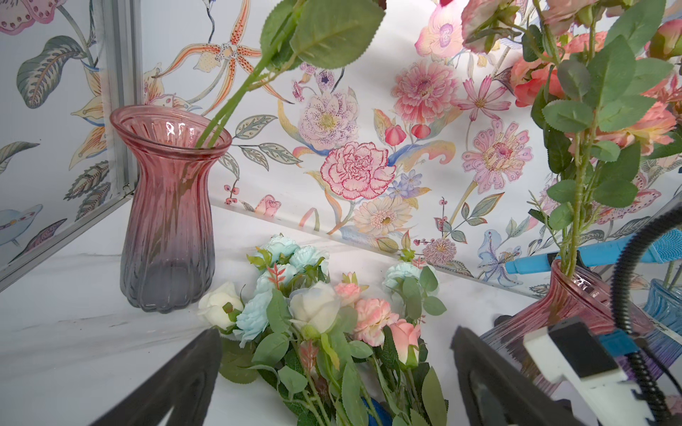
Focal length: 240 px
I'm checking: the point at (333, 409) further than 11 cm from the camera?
yes
